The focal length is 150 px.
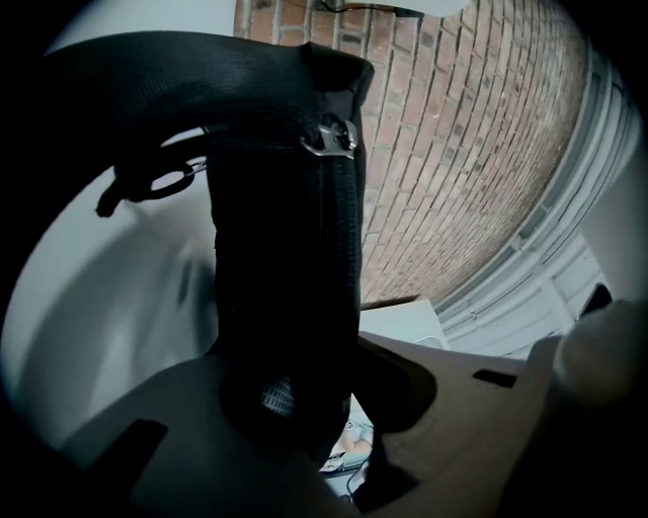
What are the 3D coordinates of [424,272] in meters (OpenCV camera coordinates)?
(0.666, 0.098, 0.907)

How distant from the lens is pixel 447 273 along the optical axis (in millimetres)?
993

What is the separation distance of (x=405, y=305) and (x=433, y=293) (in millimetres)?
467

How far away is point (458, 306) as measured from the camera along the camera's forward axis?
1.42 m

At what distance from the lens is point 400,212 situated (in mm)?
509

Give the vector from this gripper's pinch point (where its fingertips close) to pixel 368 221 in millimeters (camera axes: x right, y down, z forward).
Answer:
(147, -184, 411)

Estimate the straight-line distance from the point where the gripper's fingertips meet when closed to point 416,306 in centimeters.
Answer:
131.1

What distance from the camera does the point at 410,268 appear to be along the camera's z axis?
2.718ft

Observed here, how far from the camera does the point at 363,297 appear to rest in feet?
3.41

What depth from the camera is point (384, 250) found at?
661 mm

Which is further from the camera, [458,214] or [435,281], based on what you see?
[435,281]

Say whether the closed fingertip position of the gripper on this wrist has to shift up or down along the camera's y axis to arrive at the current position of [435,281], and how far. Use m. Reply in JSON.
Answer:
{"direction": "down", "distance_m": 0.140}

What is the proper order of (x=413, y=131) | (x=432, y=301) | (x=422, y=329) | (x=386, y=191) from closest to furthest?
(x=413, y=131) < (x=386, y=191) < (x=422, y=329) < (x=432, y=301)

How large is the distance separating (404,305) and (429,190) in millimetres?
961

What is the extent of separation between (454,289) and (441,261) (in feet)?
3.12

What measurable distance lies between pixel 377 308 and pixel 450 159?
118.2cm

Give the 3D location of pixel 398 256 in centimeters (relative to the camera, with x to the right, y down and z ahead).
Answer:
(36.8, -0.8, 71.5)

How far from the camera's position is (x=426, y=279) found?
99.8 cm

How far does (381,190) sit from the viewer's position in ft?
1.43

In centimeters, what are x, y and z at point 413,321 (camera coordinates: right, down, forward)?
(69.2, 49.2, 103.9)

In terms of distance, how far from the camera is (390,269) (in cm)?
79.9

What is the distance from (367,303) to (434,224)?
760 millimetres

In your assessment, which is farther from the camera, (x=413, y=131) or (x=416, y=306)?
(x=416, y=306)

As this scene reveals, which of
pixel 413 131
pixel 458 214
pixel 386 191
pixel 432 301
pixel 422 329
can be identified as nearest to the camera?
pixel 413 131

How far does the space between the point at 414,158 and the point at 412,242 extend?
1.276 feet

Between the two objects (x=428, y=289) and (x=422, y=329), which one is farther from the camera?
(x=428, y=289)
